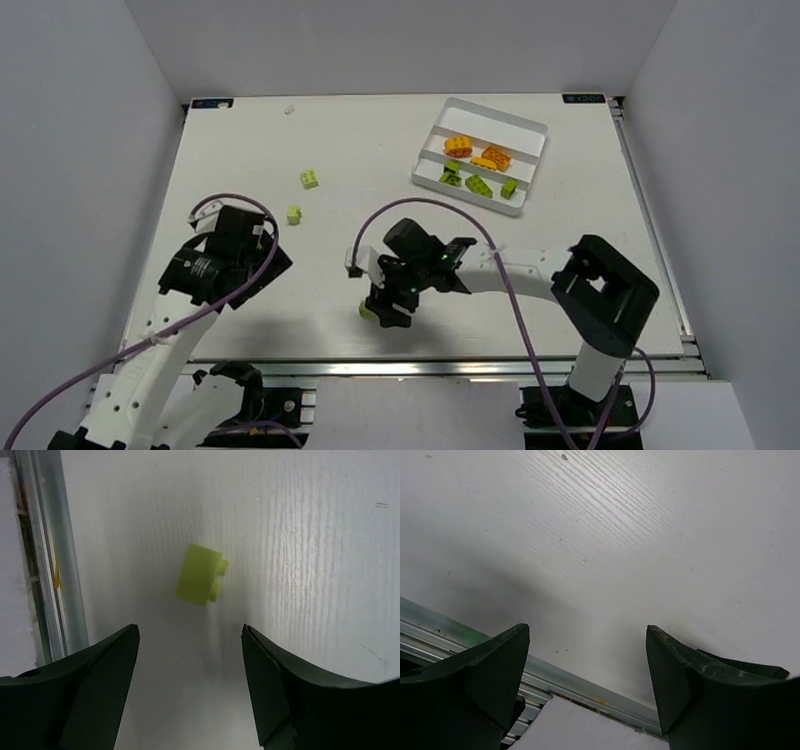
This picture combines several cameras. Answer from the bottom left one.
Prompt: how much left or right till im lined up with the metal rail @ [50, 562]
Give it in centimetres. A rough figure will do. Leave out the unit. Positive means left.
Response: +11

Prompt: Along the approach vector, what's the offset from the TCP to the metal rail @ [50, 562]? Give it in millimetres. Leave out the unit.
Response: 59

